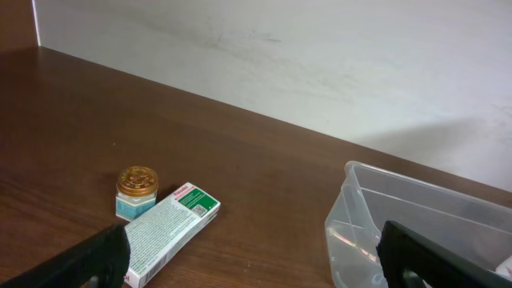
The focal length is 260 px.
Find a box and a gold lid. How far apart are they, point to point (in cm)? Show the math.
Box: pixel (161, 231), depth ≈ 24.8 cm
Gold lid: pixel (138, 180), depth ≈ 26.6 cm
Gap across the image ≈ 5.6 cm
Depth gap = 26.6 - 24.8 = 1.8 cm
Total distance = √(gap across the image² + depth gap²) = √(5.6² + 1.8²) = 5.9 cm
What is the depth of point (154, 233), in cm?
24.4
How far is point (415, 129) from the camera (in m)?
0.62
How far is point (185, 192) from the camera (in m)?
0.30
